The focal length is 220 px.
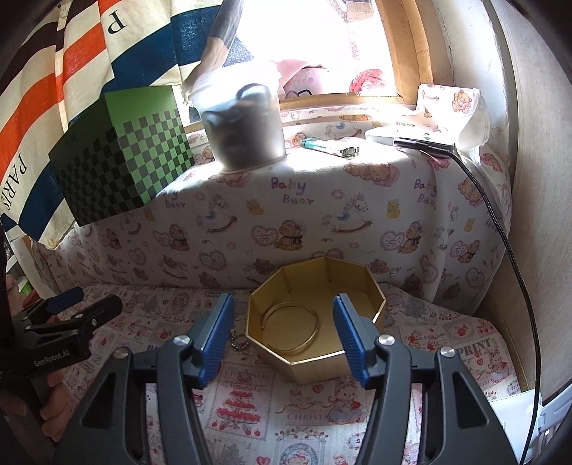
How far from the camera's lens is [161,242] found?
24.6 cm

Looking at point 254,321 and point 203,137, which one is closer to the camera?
point 254,321

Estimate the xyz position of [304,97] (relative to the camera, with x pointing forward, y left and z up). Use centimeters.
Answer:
(27.8, -3.0, 21.6)

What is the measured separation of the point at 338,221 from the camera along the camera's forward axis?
199 mm

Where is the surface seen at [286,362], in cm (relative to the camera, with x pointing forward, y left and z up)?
(13.6, -0.2, -8.5)

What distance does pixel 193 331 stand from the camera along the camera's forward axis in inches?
3.18

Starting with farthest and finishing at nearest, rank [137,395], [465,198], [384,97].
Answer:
1. [384,97]
2. [465,198]
3. [137,395]

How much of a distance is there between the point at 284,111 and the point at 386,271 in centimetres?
24.3

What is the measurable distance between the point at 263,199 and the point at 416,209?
0.150 metres

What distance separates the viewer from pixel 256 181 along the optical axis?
0.188 m

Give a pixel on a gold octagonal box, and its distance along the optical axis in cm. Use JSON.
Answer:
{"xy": [358, 286], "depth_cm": 22.1}

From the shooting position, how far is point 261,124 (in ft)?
0.602

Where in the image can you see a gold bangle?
(291, 327)

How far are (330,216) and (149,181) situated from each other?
7.67 inches

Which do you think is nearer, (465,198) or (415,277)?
(465,198)

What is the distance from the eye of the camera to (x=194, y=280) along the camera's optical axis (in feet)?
0.922

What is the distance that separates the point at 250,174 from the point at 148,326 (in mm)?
234

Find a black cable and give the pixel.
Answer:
(497, 221)

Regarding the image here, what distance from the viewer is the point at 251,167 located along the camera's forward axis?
20.1cm

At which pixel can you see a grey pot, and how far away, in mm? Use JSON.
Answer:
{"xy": [247, 129], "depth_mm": 181}

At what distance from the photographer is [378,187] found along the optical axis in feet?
0.570
